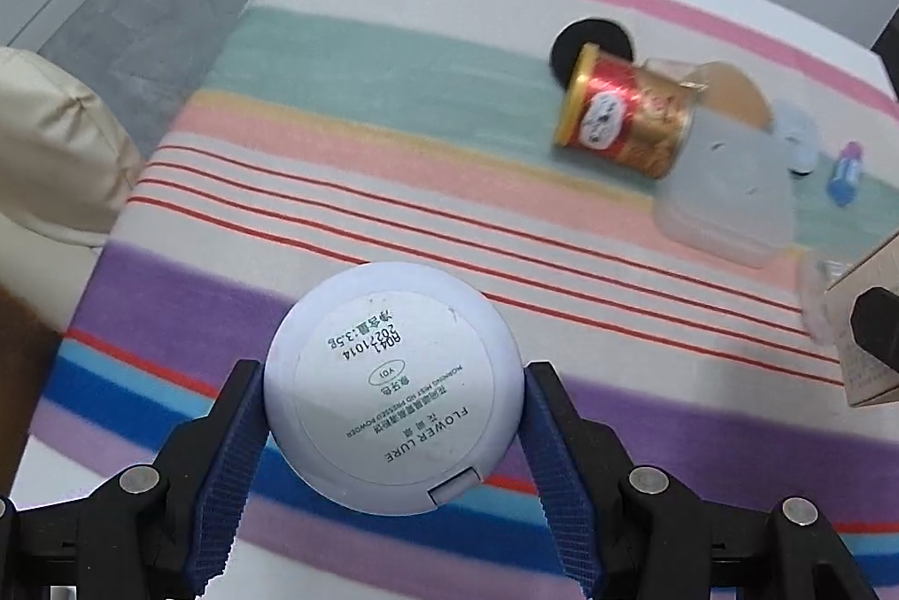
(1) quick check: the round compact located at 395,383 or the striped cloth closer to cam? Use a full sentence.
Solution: Between the round compact located at 395,383 and the striped cloth, the lens is nearest to the round compact.
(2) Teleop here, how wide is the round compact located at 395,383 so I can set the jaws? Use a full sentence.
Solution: The span of the round compact located at 395,383 from edge to edge is 5.5 centimeters.
